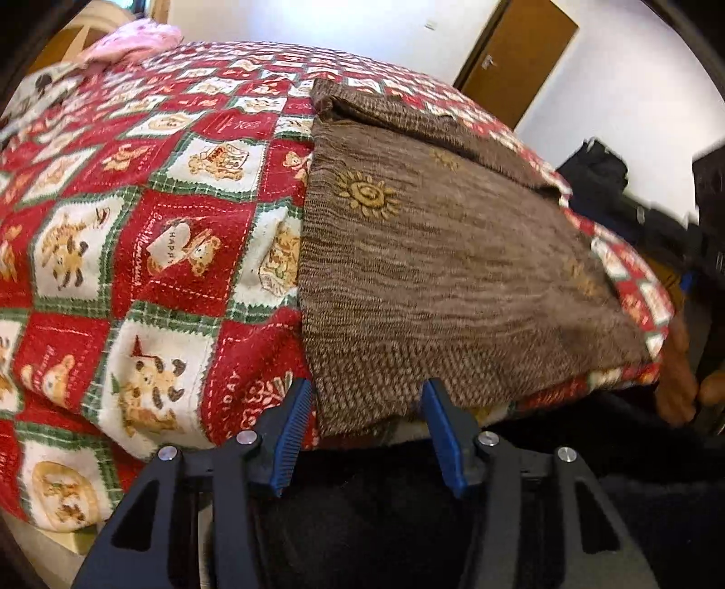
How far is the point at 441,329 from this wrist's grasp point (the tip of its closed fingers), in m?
0.053

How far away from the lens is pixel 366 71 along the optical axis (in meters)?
0.534

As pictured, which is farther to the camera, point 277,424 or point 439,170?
point 439,170

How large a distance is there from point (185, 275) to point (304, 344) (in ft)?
0.228

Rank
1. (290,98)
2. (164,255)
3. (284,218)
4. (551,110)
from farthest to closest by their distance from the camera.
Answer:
(551,110), (290,98), (284,218), (164,255)

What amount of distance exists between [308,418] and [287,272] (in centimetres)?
8.4

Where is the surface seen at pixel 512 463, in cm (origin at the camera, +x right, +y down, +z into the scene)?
(4.0, 4.2, 6.0)

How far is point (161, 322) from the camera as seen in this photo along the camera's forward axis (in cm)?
10.6

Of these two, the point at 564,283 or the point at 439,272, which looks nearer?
the point at 439,272

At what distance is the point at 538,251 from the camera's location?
0.251m

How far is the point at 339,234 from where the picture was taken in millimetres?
173

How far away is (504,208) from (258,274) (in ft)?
0.884

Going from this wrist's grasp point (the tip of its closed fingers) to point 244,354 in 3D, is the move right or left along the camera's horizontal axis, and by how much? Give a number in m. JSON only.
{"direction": "left", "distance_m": 0.052}

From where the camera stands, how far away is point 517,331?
0.162 meters

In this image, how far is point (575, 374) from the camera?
5.90 inches

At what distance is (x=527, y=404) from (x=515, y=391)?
0.019 meters

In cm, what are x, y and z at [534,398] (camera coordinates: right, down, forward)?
(10.4, 5.4, 14.2)

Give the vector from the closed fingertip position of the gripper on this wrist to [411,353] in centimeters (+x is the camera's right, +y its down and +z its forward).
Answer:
(2.3, -1.4, 0.5)

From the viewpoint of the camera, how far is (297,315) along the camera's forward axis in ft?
0.418

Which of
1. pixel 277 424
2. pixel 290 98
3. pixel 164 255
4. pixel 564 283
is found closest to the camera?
pixel 277 424

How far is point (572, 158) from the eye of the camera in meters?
1.452

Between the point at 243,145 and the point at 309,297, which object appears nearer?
the point at 309,297

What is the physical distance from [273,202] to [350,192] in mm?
61

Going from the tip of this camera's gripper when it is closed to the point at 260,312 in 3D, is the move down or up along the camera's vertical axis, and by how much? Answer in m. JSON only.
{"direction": "up", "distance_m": 0.034}

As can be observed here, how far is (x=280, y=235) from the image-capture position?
15.8 centimetres

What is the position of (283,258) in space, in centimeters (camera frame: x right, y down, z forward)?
(-4.8, -3.1, 15.5)

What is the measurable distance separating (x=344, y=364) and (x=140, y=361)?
0.097m
